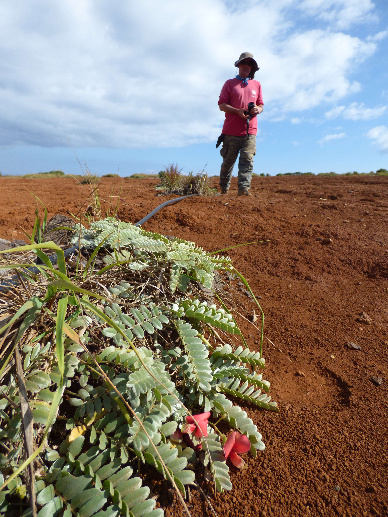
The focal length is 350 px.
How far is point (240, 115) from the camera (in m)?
3.870
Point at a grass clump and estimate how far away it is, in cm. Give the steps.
Pixel: (184, 182)
Opposite edges: (159, 177), (215, 189)
Size in pixels = √((215 − 159)² + (189 − 177)²) = 57 px
Actual size ≈ 77.9 cm
Distance = focal length × actual size / size in pixels = 350 × 77.9 / 57 = 478.3 cm
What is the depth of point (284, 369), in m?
1.360
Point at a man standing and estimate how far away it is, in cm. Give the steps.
Pixel: (238, 123)
Opposite edges: (237, 195), (246, 52)
Size in pixels = √((246 − 237)² + (195 − 52)²) = 143 px
Actual size ≈ 165.4 cm
Distance = focal length × actual size / size in pixels = 350 × 165.4 / 143 = 404.8 cm
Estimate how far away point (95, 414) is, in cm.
101.1
